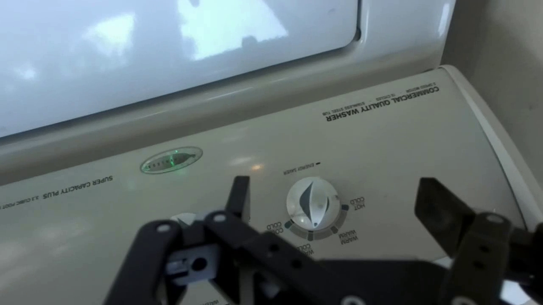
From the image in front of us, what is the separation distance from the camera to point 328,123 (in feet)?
0.836

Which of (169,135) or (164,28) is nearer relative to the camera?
(164,28)

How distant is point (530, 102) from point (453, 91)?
0.094m

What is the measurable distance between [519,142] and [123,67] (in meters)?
0.365

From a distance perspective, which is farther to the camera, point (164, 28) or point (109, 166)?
point (109, 166)

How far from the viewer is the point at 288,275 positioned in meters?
0.080

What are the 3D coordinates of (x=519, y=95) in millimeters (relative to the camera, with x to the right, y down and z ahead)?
(235, -56, 299)

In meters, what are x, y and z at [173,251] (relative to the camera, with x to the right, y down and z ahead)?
(-0.031, 0.031, 0.097)

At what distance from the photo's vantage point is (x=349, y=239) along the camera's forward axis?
0.230m

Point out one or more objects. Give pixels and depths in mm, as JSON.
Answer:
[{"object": "end temperature knob", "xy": [314, 203], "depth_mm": 209}]

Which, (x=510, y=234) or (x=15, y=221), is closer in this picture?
(x=510, y=234)

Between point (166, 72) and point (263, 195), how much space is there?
0.123 meters

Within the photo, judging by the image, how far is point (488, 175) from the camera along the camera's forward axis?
0.793 ft

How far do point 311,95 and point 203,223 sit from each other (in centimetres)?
19.9

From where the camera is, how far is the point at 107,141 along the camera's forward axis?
10.37 inches

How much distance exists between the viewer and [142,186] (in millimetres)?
240

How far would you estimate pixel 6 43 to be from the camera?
20.5 centimetres

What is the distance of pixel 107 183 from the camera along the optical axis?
0.241 m
